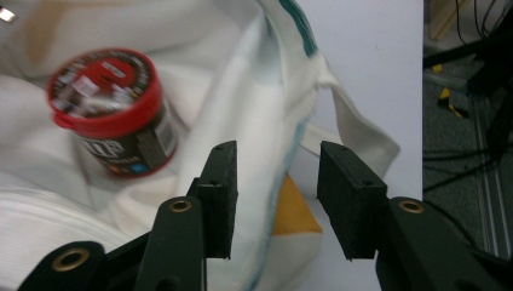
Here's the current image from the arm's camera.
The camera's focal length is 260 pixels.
[INFO] the can max extent: 3.4 in.
[INFO] sensor-to-can distance: 5.8 in.
